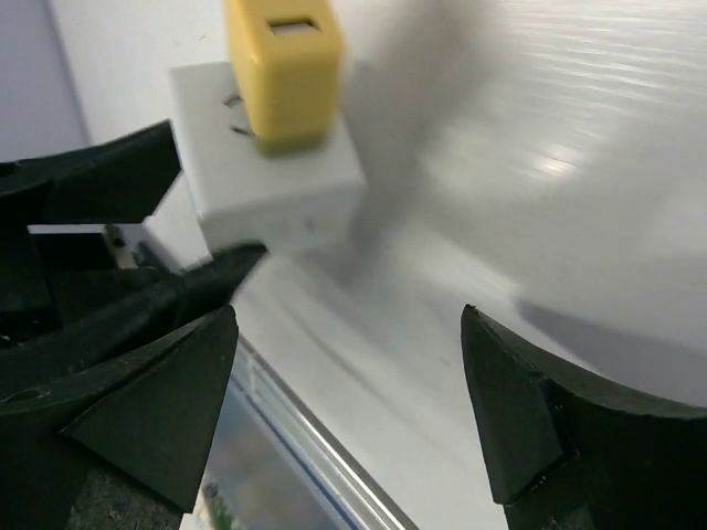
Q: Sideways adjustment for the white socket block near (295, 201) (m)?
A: left: 0.018 m
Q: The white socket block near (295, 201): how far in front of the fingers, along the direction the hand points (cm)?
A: 3.2 cm
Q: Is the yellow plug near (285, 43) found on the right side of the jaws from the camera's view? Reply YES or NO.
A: NO
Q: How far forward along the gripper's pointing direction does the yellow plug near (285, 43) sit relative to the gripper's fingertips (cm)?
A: 3.2 cm
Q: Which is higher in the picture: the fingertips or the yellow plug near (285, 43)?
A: the yellow plug near (285, 43)
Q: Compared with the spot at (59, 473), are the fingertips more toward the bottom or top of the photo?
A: top
